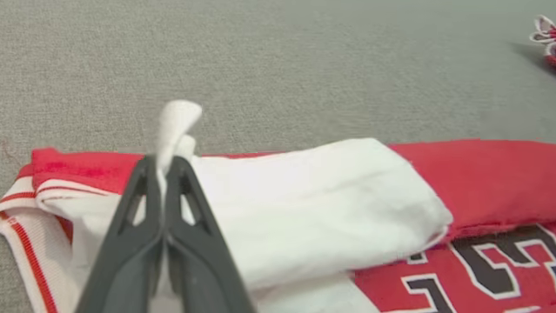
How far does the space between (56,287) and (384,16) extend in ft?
1.36

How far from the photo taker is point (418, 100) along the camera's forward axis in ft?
1.14

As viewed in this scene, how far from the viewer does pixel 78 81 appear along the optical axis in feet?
0.79

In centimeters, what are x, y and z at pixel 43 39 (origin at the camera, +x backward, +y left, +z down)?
(-26.1, 15.7, -8.0)

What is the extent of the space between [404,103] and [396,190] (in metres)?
0.18

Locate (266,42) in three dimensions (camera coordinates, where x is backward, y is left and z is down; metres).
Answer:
(-0.345, 0.009, -0.091)

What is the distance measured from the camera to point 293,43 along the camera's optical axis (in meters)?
0.36

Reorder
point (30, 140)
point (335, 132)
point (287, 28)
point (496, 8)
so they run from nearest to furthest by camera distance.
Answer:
1. point (30, 140)
2. point (335, 132)
3. point (287, 28)
4. point (496, 8)

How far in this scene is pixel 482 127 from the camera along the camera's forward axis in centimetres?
35.0

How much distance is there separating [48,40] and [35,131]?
92 mm

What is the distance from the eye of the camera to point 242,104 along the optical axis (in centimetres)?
27.4

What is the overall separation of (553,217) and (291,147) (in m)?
0.15

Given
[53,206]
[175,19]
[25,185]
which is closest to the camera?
[53,206]

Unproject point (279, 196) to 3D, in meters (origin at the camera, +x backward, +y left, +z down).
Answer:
(-0.157, 0.000, 0.014)

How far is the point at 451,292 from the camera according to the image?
0.752 ft

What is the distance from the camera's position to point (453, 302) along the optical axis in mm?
226

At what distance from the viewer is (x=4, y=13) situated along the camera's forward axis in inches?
10.70

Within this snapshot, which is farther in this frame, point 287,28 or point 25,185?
point 287,28

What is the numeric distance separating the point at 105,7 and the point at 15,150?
6.73 inches

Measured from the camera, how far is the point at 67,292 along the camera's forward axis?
6.05 inches

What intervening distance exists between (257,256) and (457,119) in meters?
0.25

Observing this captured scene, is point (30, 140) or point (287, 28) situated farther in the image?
point (287, 28)

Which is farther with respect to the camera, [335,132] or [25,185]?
[335,132]
